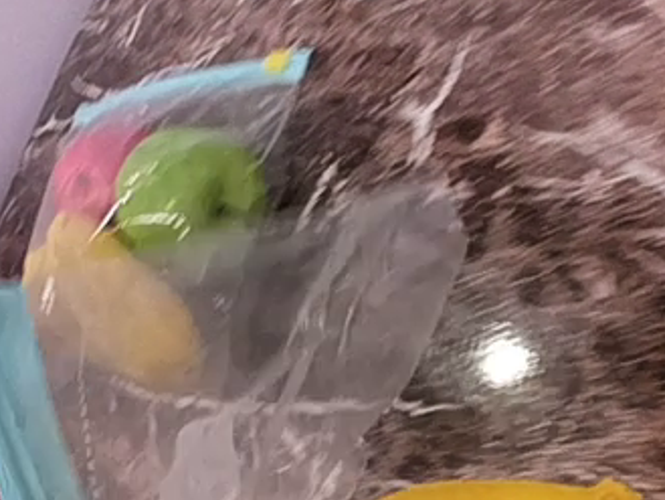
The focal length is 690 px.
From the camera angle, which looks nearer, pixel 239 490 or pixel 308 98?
pixel 239 490

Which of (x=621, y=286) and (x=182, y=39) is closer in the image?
(x=621, y=286)

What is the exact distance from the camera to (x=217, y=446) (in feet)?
1.108

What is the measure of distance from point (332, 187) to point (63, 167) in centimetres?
16.2

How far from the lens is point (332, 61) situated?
1.260ft

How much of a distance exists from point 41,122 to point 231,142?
1.293 feet

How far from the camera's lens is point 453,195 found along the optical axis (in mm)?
300

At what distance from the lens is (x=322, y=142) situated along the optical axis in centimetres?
36.5

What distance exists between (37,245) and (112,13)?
326 millimetres

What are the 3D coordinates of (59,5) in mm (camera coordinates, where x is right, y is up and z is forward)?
(-302, 269, 694)

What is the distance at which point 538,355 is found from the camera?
0.251 meters

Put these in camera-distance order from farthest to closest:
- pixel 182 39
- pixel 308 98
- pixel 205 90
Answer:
pixel 182 39 → pixel 308 98 → pixel 205 90

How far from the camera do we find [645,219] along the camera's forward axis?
241 millimetres

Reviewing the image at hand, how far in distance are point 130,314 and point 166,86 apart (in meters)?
0.139

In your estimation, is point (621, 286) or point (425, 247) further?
point (425, 247)

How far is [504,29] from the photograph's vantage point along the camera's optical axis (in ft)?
1.035

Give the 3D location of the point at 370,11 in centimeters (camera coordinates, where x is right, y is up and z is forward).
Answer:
(1.9, 13.6, 38.0)

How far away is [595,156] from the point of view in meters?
0.263

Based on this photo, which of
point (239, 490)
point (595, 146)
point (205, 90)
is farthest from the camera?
point (205, 90)

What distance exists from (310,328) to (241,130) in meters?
0.100

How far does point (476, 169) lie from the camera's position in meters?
0.298

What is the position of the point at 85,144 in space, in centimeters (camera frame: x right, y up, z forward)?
(-14.4, 6.2, 38.5)

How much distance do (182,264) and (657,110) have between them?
0.737ft
